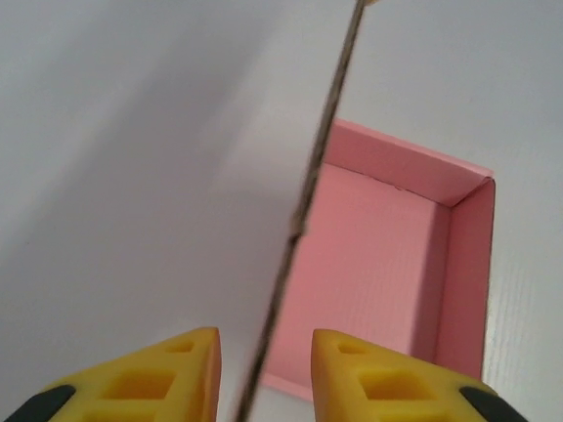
**Question:** ok so the spot at pixel 7,21 and the spot at pixel 250,186, which one is further away from the camera in this shot
**Answer:** The spot at pixel 7,21

**Question:** What is the distance between the spot at pixel 109,325 and the spot at pixel 0,126, measured point to point? (Unit: cm)
**Answer:** 21.4 cm

**Question:** the depth at the spot at pixel 0,126? (Unit: cm)
**Answer:** 32.7 cm

**Question:** The spot at pixel 274,28 farther than the spot at pixel 141,300 by? (Unit: cm)
**Answer:** 15.2 cm

**Question:** Not the pixel distance, the real one: how far is the spot at pixel 7,21 from the spot at pixel 141,300? (Unit: cm)
**Answer:** 35.2 cm

**Question:** distance from camera to the spot at pixel 275,392? (Unit: cm)
**Answer:** 24.8 cm

**Question:** In this picture, how far from the camera is the spot at pixel 109,325? (Unit: cm)
**Answer:** 25.8 cm

**Question:** For the log: distance between the spot at pixel 274,28 and the spot at pixel 275,392? (Unit: cm)
**Answer:** 36.2 cm

